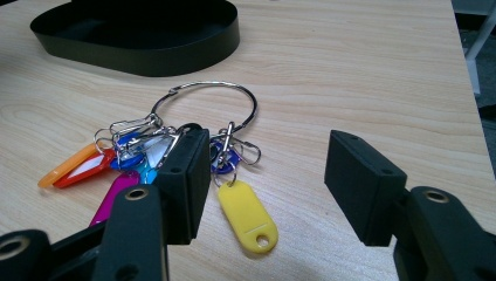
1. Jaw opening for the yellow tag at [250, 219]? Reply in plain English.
The real-world width of the yellow tag at [250, 219] is close to 1.9 cm.
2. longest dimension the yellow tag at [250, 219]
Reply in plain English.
The length of the yellow tag at [250, 219] is about 4.3 cm.
